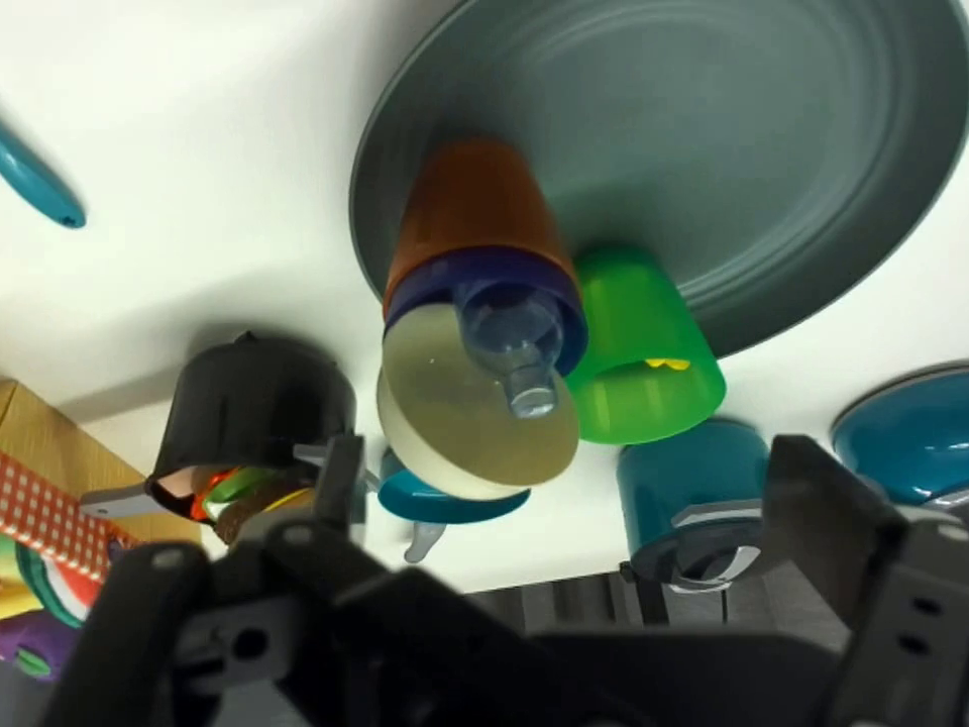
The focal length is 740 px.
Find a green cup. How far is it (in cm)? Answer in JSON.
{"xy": [643, 323], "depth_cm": 33.8}
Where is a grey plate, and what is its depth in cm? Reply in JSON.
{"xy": [729, 121], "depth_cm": 31.7}
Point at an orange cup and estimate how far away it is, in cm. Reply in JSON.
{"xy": [476, 203], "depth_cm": 28.3}
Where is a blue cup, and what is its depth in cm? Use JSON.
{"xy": [449, 280], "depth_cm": 25.6}
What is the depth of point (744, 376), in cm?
48.7
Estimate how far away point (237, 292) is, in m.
0.406
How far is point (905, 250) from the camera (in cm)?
39.7
